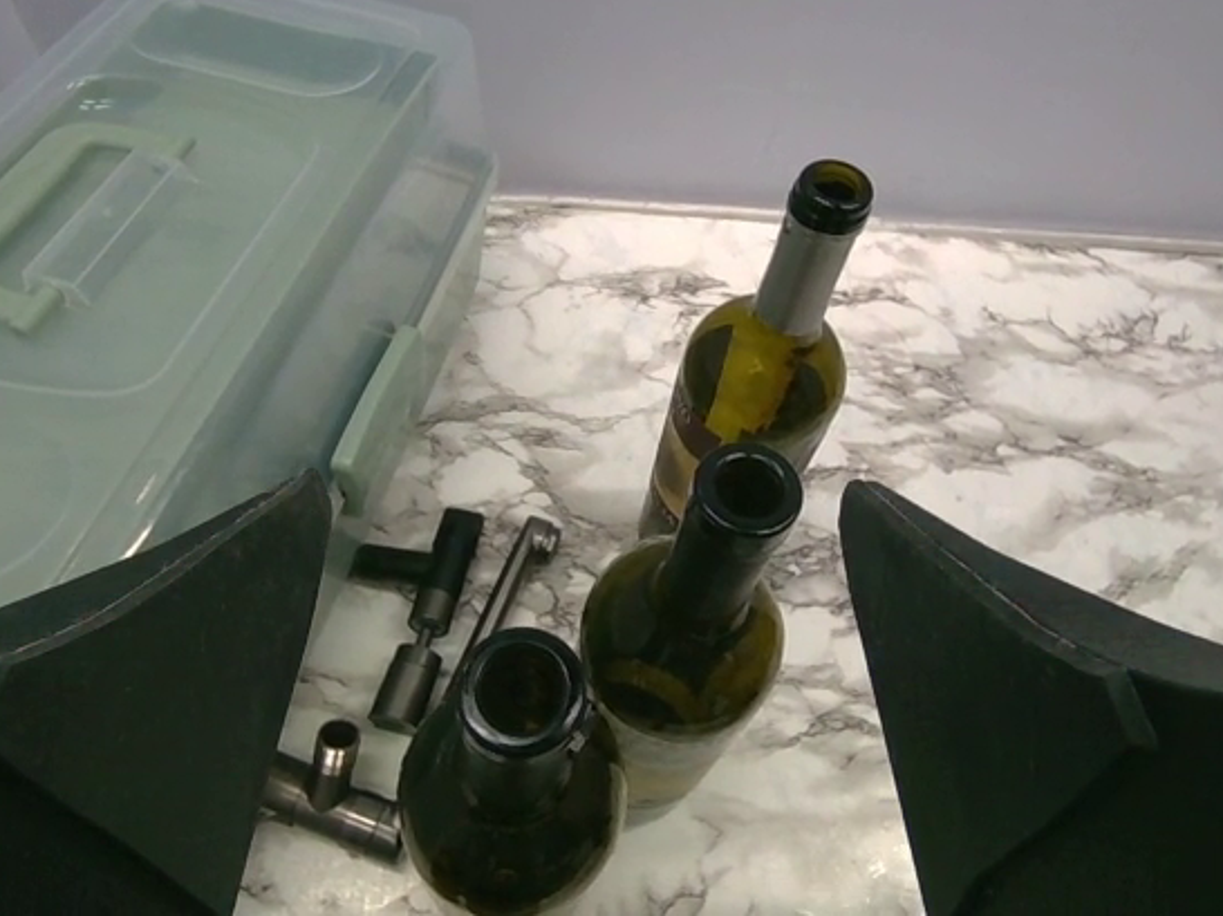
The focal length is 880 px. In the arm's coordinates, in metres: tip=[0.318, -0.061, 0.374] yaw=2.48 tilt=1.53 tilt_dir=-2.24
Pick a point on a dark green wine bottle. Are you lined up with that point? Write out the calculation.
Dark green wine bottle: pixel (514, 782)
Going straight down, the gripper lands at: (559, 651)
Error right in the image ≈ -0.008 m
Error up in the image ≈ -0.022 m
Image right, in the arm's axes = (cos(yaw), sin(yaw)) = (cos(2.48), sin(2.48)) = (-0.789, 0.614)
Image up, in the arm's axes = (-sin(yaw), cos(yaw)) = (-0.614, -0.789)
Move = error right × image right + error up × image up = -0.008 × (-0.789, 0.614) + (-0.022) × (-0.614, -0.789) = (0.020, 0.012) m
New position = tip + move = (0.318, -0.061) + (0.020, 0.012) = (0.338, -0.049) m
Length of the move = √(0.020² + 0.012²) = 0.023 m
Lined up (within 0.02 m)? 0.023 ≥ 0.02, so no
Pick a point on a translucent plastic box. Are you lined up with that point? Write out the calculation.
Translucent plastic box: pixel (191, 254)
Going straight down, the gripper lands at: (559, 651)
Error right in the image ≈ -0.158 m
Error up in the image ≈ 0.193 m
Image right, in the arm's axes = (cos(yaw), sin(yaw)) = (cos(2.48), sin(2.48)) = (-0.789, 0.614)
Image up, in the arm's axes = (-sin(yaw), cos(yaw)) = (-0.614, -0.789)
Move = error right × image right + error up × image up = -0.158 × (-0.789, 0.614) + 0.193 × (-0.614, -0.789) = (0.006, -0.249) m
New position = tip + move = (0.318, -0.061) + (0.006, -0.249) = (0.324, -0.310) m
Length of the move = √(0.006² + (-0.249)²) = 0.249 m
Lined up (within 0.02 m)? 0.249 ≥ 0.02, so no
